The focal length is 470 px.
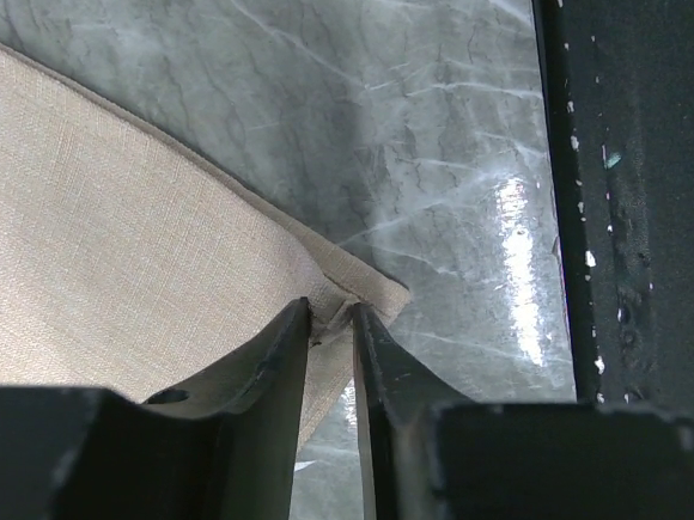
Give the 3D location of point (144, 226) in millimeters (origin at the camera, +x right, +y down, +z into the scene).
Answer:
(-71, -12, 163)

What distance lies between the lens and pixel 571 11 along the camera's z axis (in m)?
0.135

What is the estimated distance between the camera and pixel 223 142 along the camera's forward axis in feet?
0.512

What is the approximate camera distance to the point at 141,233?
164 mm

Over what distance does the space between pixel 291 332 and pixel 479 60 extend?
3.91 inches

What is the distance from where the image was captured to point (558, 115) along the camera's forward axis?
143 mm

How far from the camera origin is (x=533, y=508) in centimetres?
2.9

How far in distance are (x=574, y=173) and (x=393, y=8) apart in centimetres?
7.6

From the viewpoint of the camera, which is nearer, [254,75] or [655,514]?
[655,514]

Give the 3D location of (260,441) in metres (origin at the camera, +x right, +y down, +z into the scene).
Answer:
(-0.013, 0.028, 0.072)

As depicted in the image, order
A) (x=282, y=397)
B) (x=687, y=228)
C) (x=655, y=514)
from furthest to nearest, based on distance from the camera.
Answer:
(x=687, y=228)
(x=282, y=397)
(x=655, y=514)

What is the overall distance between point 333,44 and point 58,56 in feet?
0.303

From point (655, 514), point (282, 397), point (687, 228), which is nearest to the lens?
point (655, 514)

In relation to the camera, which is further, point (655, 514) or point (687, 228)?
point (687, 228)

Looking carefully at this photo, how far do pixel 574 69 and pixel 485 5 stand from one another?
0.109 ft

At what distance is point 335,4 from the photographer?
142 mm

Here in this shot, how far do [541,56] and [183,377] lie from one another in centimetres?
16.5

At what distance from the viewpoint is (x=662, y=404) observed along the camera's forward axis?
16.4 cm

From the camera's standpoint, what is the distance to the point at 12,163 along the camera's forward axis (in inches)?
6.39

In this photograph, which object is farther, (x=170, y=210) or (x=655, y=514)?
(x=170, y=210)

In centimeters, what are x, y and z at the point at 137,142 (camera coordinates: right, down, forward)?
(-7.0, -3.9, 15.6)

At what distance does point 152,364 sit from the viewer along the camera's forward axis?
17.7 cm

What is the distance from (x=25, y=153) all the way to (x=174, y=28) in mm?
68
